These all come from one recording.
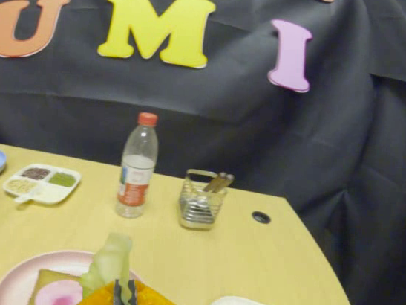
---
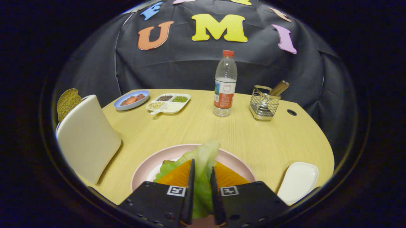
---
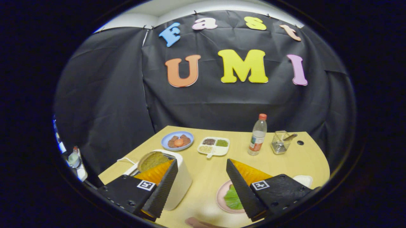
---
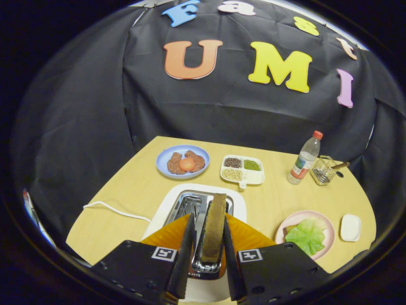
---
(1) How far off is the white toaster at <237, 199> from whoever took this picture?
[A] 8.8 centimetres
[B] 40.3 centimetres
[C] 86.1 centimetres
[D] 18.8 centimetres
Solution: D
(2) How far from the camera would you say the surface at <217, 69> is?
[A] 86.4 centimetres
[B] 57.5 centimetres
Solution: B
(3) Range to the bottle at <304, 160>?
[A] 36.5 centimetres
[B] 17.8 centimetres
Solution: A
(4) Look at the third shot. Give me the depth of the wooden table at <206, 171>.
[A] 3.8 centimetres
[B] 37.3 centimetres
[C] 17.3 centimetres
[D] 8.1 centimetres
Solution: B
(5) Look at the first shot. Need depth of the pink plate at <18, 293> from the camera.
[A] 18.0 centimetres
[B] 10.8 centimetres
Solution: A
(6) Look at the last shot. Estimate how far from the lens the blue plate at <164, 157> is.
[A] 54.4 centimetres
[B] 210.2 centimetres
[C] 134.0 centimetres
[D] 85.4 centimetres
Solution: A
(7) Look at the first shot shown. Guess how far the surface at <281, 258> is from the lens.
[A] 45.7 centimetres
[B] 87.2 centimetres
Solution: A
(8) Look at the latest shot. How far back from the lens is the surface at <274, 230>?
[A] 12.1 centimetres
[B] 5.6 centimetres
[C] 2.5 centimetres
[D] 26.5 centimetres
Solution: D
